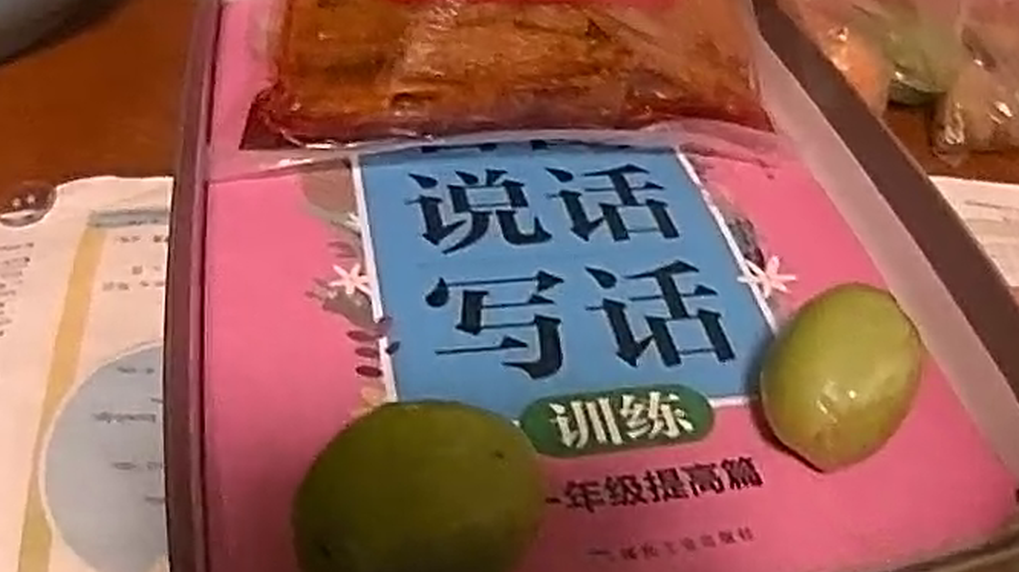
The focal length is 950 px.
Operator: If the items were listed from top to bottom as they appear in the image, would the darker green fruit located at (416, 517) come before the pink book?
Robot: no
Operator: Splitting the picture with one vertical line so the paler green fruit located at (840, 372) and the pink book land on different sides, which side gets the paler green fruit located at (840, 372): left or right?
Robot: right
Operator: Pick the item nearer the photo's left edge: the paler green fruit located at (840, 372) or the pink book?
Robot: the pink book
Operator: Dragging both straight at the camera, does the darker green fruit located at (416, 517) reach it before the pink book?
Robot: yes
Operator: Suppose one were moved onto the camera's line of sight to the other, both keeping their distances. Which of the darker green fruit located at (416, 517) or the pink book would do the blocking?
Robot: the darker green fruit
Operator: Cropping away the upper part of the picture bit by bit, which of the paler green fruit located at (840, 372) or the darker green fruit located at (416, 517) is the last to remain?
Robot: the darker green fruit
